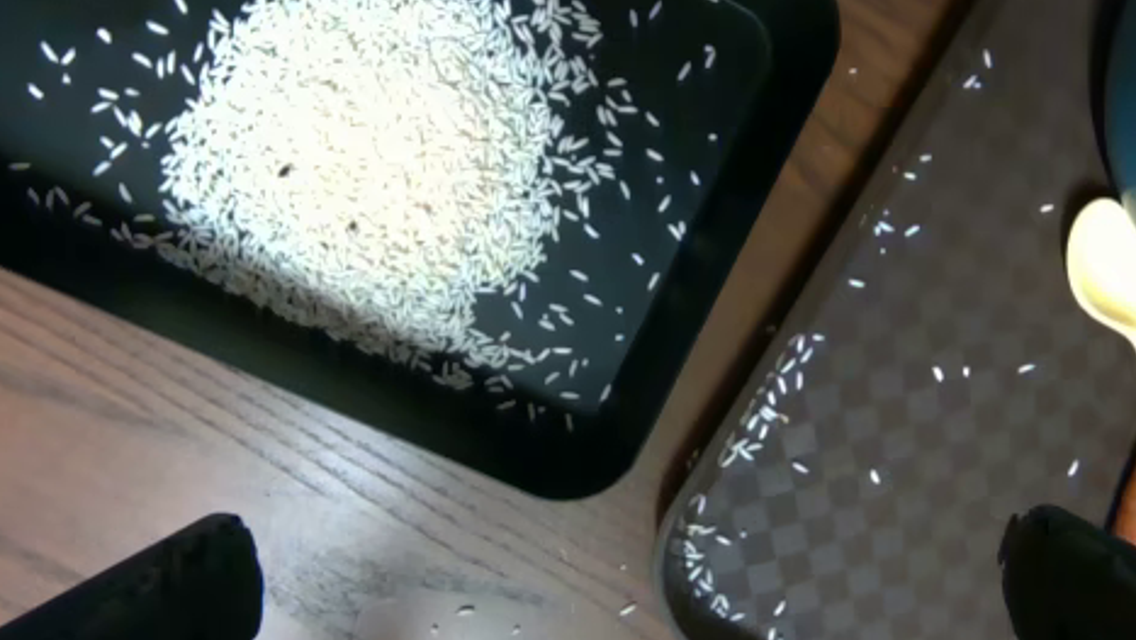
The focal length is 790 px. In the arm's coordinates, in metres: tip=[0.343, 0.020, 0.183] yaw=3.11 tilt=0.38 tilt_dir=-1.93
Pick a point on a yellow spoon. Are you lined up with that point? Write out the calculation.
Yellow spoon: at (1115, 285)
Where the gripper would land: (555, 316)
Error right in the image ≈ 0.208 m
Error up in the image ≈ 0.013 m
Image right, in the arm's axes = (cos(yaw), sin(yaw)) = (cos(3.11), sin(3.11)) = (-1.000, 0.032)
Image up, in the arm's axes = (-sin(yaw), cos(yaw)) = (-0.032, -1.000)
Move = error right × image right + error up × image up = 0.208 × (-1.000, 0.032) + 0.013 × (-0.032, -1.000) = (-0.208, -0.006) m
Goal = tip + move = (0.343, 0.020) + (-0.208, -0.006) = (0.135, 0.014) m
Length of the move = √((-0.208)² + (-0.006)²) = 0.208 m
Lined up (within 0.02 m)? 0.208 ≥ 0.02, so no
